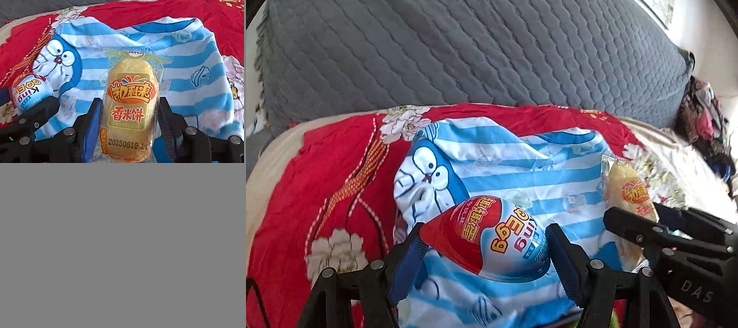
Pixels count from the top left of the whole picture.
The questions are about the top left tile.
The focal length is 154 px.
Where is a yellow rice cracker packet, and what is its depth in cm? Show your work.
Pixel: (130, 105)
Edges: (102, 108), (156, 111)
Apparent size = √((156 - 102)² + (111 - 108)²) = 54 px
Real size ≈ 3.9 cm
Depth = focal length · real size / apparent size = 154 · 3.9 / 54 = 11.1 cm
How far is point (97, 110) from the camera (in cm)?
9.7
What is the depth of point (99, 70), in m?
0.265
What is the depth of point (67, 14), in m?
0.400
